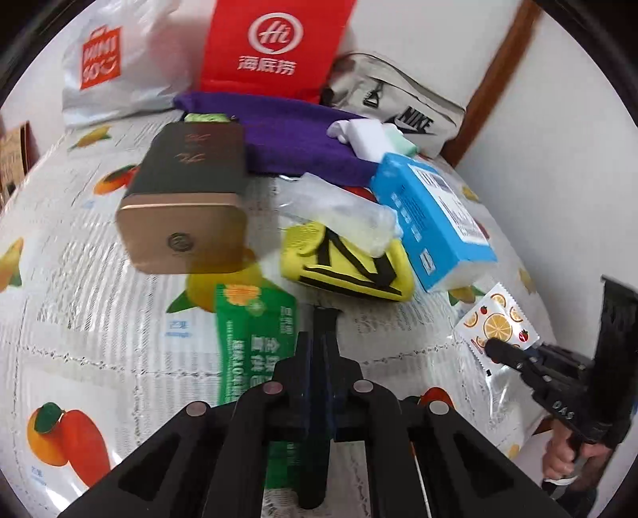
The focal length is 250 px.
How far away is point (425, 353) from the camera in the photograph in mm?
179

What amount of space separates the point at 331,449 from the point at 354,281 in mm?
112

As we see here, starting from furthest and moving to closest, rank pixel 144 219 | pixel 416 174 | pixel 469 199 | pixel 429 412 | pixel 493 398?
pixel 469 199
pixel 416 174
pixel 493 398
pixel 144 219
pixel 429 412

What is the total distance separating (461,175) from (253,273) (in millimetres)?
777

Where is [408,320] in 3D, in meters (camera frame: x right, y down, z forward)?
(0.078, 0.037, 0.191)

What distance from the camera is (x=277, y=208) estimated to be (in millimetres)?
220

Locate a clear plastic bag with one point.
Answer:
(342, 210)

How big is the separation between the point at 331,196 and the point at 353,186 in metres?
0.071

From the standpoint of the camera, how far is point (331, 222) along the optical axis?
0.194m

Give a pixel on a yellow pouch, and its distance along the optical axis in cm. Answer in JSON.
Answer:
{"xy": [347, 267], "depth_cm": 17.8}

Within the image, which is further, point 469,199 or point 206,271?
point 469,199

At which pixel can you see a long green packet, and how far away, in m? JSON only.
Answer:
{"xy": [255, 351], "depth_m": 0.132}

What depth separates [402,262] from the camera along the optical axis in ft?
0.606

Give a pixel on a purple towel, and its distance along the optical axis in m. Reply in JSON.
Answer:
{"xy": [299, 135], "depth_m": 0.323}

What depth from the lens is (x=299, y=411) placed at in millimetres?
68

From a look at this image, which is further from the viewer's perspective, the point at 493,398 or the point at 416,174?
the point at 416,174

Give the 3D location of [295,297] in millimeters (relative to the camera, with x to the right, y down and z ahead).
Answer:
(-13, 15, 171)

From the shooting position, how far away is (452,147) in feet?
2.049

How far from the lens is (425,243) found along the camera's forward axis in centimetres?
21.1

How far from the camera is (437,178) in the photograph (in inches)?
10.00

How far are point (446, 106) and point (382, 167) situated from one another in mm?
393
